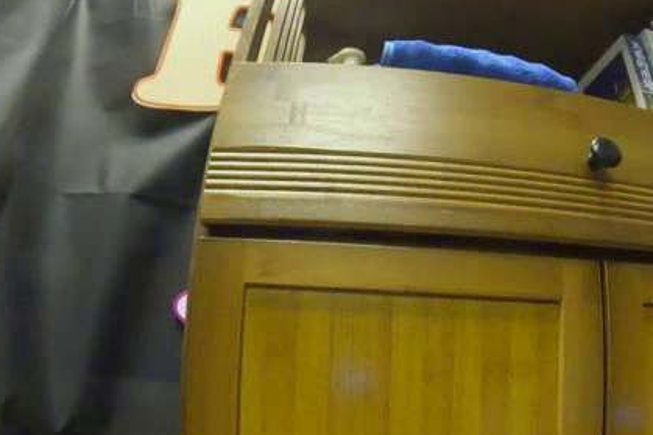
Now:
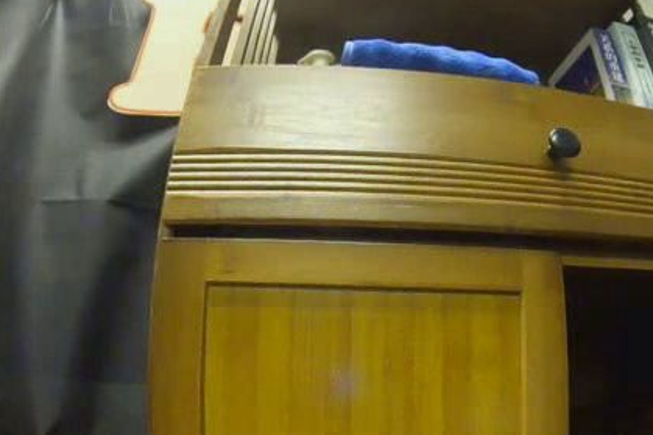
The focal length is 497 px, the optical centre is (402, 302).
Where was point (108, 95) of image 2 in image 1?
[132, 88]
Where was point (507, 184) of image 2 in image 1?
[546, 192]
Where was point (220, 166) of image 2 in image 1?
[260, 164]
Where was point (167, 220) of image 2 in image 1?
[204, 219]
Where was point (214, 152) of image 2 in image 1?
[253, 150]
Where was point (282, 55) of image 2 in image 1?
[309, 53]
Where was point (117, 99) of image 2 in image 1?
[142, 92]
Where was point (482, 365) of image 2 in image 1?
[520, 373]
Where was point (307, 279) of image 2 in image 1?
[349, 284]
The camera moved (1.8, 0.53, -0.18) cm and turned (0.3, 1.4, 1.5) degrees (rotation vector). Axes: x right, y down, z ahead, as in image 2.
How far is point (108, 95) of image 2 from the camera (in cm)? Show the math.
Match in image 1: (132, 88)
Lens distortion: too large to triangulate
Depth ≈ 62.4 cm
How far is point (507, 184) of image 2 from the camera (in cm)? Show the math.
Match in image 1: (546, 192)
Lens distortion: too large to triangulate
Depth ≈ 32.6 cm
